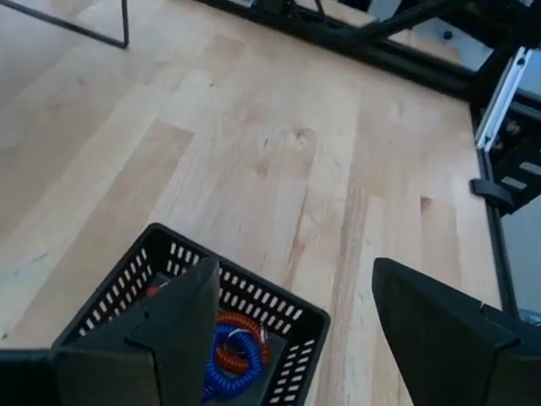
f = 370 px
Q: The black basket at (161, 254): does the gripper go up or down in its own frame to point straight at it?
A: down
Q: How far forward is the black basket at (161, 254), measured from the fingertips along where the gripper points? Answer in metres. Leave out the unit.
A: 0.17
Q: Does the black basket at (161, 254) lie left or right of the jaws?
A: left
